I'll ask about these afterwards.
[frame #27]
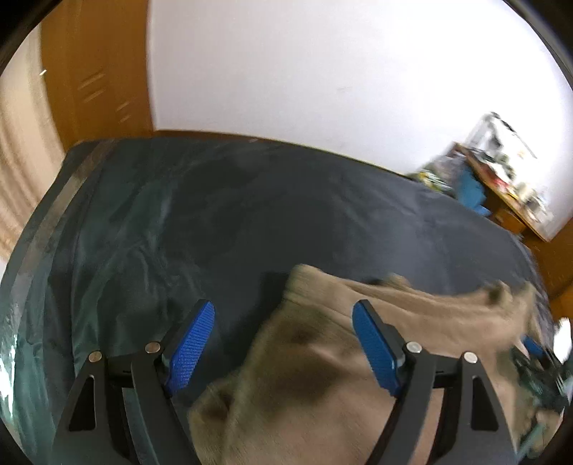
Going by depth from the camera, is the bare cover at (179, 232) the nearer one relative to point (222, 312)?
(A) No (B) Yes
A
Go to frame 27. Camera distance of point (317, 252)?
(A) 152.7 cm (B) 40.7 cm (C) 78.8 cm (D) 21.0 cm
D
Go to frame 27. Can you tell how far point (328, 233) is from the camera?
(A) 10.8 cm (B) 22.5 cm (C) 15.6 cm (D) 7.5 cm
B
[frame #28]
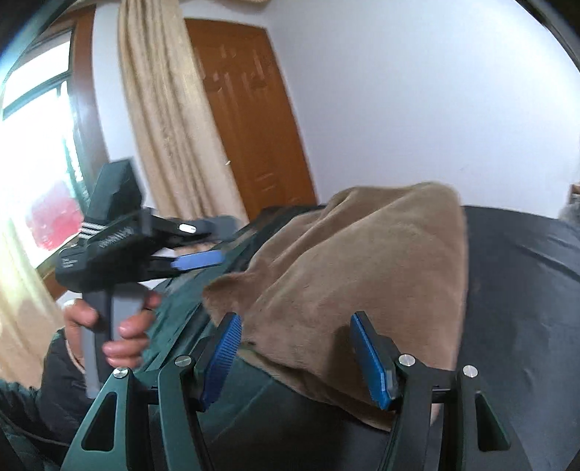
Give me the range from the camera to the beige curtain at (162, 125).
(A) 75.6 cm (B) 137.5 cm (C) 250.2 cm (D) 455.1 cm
A
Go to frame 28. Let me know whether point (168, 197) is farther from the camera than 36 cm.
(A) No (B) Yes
B
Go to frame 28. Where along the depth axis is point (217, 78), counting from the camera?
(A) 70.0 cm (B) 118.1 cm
B
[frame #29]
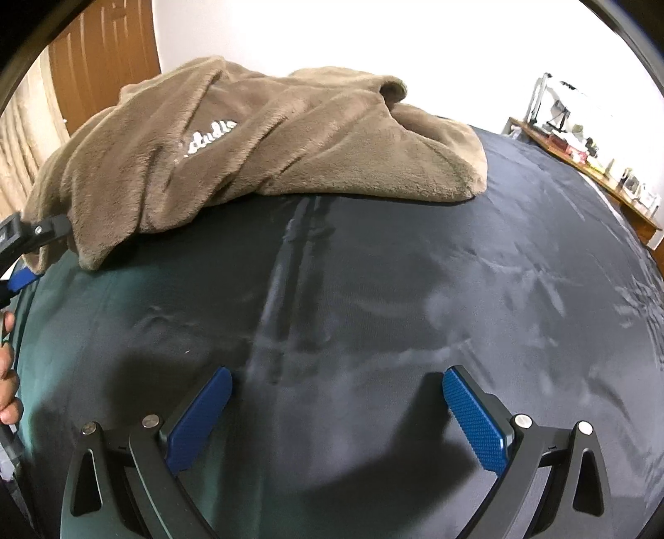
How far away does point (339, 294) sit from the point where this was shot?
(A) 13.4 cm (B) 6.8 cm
A
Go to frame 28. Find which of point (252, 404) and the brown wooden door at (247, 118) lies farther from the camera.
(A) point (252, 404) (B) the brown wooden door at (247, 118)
B
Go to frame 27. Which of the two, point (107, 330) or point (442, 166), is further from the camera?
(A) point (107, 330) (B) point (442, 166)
B
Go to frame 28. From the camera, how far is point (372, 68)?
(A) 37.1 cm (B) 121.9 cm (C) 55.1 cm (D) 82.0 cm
B
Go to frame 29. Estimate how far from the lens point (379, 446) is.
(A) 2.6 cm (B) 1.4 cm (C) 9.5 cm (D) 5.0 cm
C
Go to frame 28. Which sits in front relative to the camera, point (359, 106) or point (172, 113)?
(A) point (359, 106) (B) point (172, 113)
B
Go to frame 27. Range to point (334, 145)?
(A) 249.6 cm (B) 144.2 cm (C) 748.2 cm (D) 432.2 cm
B
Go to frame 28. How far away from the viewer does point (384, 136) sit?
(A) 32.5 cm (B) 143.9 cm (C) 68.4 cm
B
